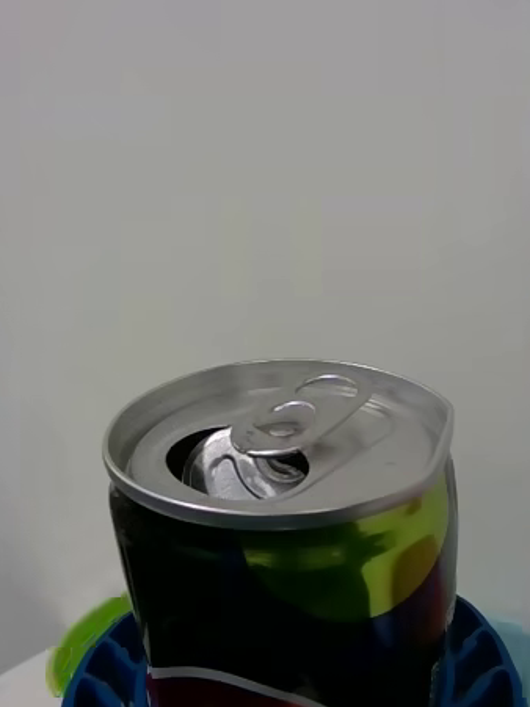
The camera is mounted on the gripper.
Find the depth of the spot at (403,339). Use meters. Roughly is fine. The spot at (403,339) is at a depth of 0.33 m.
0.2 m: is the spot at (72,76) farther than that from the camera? Yes
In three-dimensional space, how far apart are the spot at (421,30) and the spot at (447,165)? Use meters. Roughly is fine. A string stretched from the spot at (421,30) to the spot at (447,165) would measure 0.06 m.
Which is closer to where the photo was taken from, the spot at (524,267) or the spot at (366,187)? Between the spot at (524,267) and the spot at (366,187), the one more in the foreground is the spot at (524,267).
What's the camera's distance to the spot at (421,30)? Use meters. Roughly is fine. In this image, the depth of the spot at (421,30) is roughly 0.29 m.
